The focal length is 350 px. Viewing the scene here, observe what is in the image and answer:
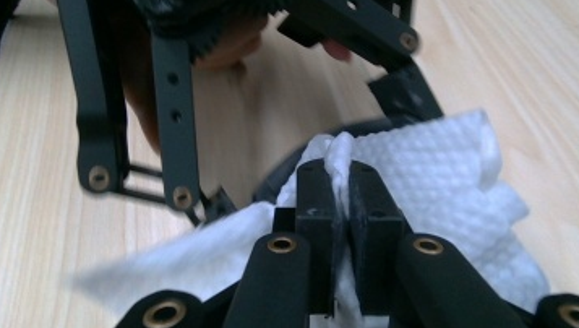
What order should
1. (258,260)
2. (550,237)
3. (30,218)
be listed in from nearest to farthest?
1. (258,260)
2. (550,237)
3. (30,218)

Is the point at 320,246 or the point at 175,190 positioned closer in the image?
the point at 320,246

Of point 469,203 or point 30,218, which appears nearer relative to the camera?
point 469,203

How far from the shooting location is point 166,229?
0.147 metres

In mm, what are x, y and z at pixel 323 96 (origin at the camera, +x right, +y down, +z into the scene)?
(17, -34, 176)

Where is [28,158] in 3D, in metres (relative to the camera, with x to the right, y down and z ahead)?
(-0.127, -0.003, 0.173)

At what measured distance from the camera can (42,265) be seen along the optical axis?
0.472 ft

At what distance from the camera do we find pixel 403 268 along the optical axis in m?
0.062

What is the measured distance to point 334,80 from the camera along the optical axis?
18.2 centimetres

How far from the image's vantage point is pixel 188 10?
0.097 m

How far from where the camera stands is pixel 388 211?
6.8 cm

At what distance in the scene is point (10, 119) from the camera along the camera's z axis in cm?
18.7

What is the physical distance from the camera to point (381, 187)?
0.079 metres

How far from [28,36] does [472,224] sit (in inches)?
10.56

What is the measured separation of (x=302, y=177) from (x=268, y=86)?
0.105 m

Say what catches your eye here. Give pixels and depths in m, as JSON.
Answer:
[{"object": "crumpled white wipe", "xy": [432, 181], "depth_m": 0.085}]

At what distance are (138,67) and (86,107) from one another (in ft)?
0.073
